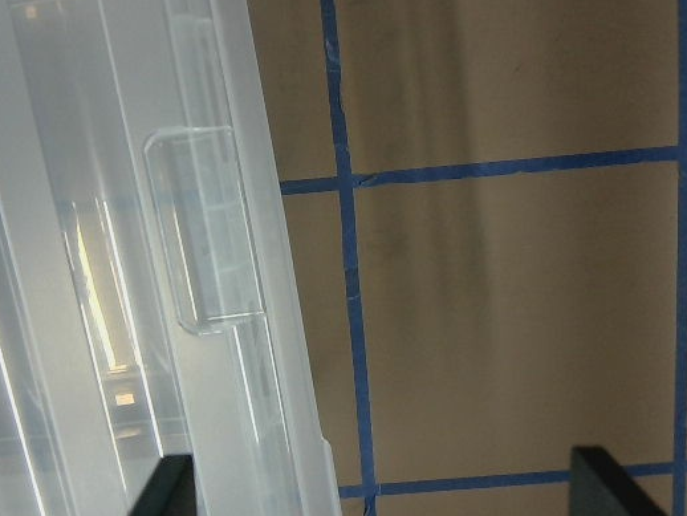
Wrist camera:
- Quick one: depth of the spot at pixel 524,500?
(A) 0.49 metres
(B) 0.87 metres
- A
- In the actual world, the spot at pixel 561,44 is how far from the spot at pixel 616,319?
(A) 0.32 metres
(B) 0.20 metres
- B
- The spot at pixel 283,47 to the spot at pixel 520,29, how far?
(A) 0.25 metres
(B) 0.16 metres
- B
- Tell me how far into the scene the spot at pixel 616,319 sits, measured from the camera.
(A) 0.98 metres
(B) 0.45 metres
- B
- If you stretched a string from the spot at pixel 517,292 straight to the spot at pixel 524,500, how long would it be?
(A) 0.17 metres
(B) 0.10 metres
- A
- Depth reading at the spot at pixel 537,170?
(A) 0.72 metres
(B) 1.22 metres
(C) 0.43 metres
(D) 2.05 metres
- C
